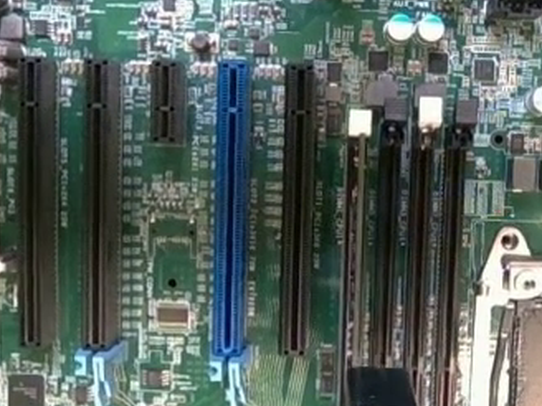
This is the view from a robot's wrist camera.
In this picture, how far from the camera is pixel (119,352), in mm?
212 mm
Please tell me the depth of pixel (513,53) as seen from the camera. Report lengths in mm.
199 mm
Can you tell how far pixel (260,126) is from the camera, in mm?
208 mm
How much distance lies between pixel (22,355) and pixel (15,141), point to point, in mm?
70 mm
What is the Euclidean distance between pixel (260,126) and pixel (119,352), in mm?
85 mm
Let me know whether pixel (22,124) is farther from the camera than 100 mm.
Yes
